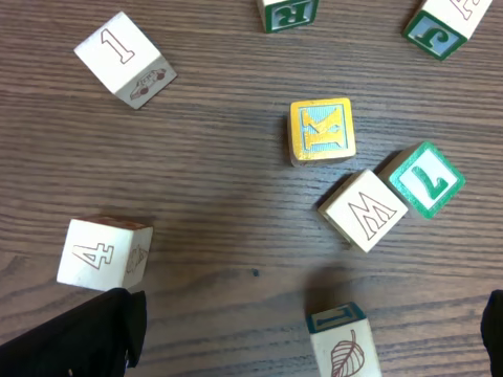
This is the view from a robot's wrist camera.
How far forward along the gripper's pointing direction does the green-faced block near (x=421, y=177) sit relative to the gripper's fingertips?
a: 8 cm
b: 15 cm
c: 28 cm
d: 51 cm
a
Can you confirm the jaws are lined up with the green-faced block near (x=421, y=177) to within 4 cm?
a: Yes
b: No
b
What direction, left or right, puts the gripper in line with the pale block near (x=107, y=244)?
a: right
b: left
b
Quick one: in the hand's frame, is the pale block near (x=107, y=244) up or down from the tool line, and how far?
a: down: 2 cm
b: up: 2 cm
a
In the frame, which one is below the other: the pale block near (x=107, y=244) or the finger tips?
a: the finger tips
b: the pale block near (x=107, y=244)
a
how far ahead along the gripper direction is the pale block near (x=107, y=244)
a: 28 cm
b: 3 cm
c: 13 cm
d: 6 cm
d
